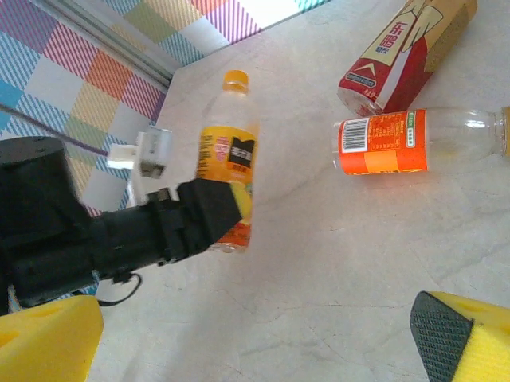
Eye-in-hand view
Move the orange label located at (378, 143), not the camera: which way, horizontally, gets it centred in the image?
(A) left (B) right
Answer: (A)
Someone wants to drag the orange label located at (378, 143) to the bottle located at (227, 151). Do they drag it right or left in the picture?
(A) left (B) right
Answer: (A)
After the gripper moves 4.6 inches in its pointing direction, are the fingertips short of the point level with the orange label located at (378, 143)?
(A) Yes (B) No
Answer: (A)
